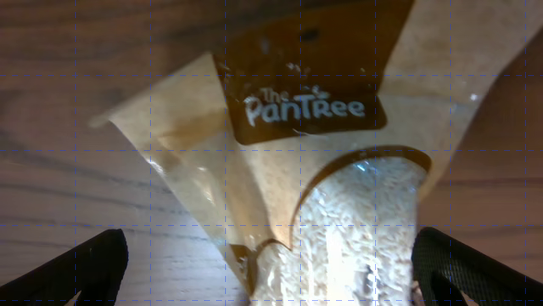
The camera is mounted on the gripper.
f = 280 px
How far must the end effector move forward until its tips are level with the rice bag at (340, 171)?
25 mm
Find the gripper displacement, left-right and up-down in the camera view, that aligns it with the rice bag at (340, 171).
28 mm to the right; 18 mm up
